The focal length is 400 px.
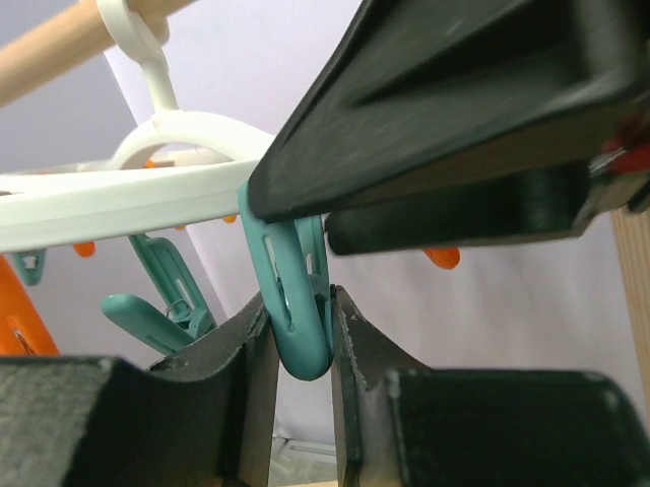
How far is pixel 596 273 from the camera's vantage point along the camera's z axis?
1.257ft

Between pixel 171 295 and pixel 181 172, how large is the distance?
5.6 centimetres

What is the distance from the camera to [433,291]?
0.47 m

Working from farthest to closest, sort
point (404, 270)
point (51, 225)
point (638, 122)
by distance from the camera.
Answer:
point (404, 270)
point (51, 225)
point (638, 122)

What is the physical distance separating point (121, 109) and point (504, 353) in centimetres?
61.8

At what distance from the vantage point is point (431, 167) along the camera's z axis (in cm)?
7.4

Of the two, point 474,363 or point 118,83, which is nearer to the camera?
point 474,363

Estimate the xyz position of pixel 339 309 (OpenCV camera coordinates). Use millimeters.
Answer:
(5, 18, 115)

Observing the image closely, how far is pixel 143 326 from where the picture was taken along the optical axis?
0.419 feet

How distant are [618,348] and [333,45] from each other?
1.421ft

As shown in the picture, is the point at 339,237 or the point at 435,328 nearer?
the point at 339,237

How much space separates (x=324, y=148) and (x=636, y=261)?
251mm

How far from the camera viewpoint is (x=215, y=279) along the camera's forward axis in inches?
25.57

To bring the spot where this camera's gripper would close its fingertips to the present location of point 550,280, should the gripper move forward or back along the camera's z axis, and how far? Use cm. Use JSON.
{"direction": "forward", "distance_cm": 25.6}

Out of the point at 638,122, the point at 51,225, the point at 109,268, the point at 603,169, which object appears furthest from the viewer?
the point at 109,268

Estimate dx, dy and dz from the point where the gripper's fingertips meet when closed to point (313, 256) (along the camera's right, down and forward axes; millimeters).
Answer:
(3, -14, -17)

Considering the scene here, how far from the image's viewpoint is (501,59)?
72 mm

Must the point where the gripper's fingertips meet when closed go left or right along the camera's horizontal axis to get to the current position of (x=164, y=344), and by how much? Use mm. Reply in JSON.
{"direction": "left", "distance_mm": 49}

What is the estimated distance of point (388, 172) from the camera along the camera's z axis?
0.260 ft

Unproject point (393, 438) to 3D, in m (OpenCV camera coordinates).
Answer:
(0.006, 0.015, 0.032)

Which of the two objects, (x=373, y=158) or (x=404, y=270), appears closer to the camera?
(x=373, y=158)

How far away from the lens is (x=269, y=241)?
0.11 meters

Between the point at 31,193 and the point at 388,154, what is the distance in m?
0.10

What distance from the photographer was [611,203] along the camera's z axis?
10.1 centimetres

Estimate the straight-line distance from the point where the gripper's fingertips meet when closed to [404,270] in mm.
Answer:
345

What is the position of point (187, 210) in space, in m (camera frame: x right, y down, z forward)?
(-0.041, -0.011, 0.120)

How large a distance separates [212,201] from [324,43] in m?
0.37
